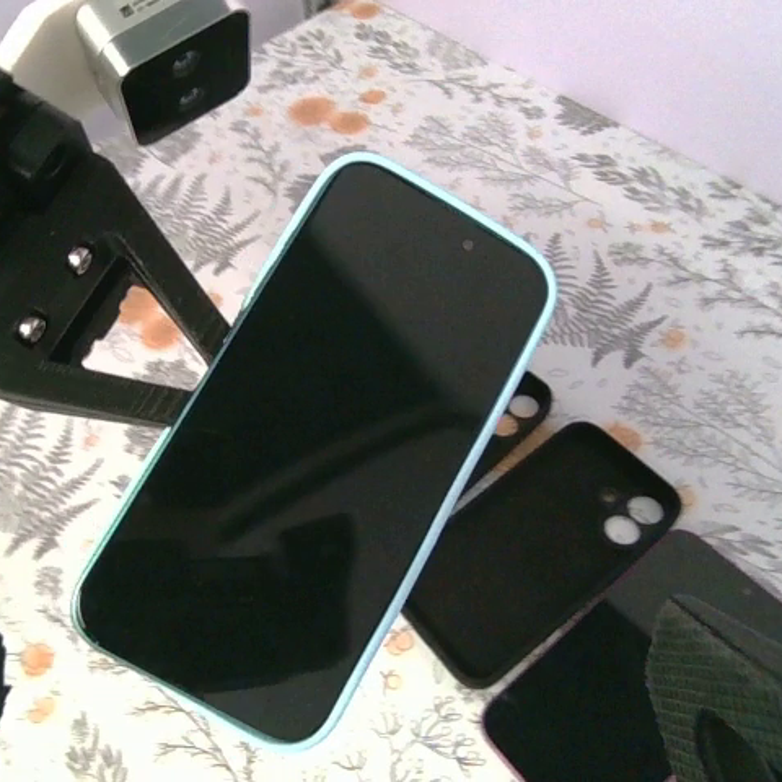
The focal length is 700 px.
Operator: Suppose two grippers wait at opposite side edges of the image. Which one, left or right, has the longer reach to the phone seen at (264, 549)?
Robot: Right
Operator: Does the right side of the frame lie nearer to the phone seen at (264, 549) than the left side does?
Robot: No
